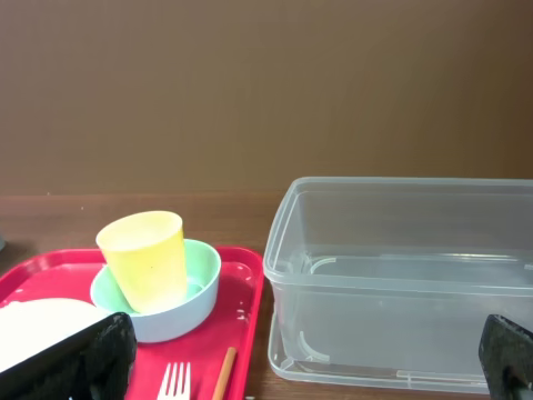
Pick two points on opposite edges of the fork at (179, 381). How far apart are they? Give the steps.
Actual size ≈ 2.3 cm
Edge pixels: (162, 381), (190, 381)
Size in the image = 190 - 162 = 28 px
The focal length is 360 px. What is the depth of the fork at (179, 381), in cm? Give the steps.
Depth = focal length × actual size / size in the image = 360 × 2.3 / 28 = 29.6 cm
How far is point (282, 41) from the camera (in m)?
0.530
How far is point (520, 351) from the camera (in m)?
0.078
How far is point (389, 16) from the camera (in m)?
0.510
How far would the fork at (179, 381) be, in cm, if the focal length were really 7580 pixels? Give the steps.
Depth = focal length × actual size / size in the image = 7580 × 2.3 / 28 = 622.6 cm
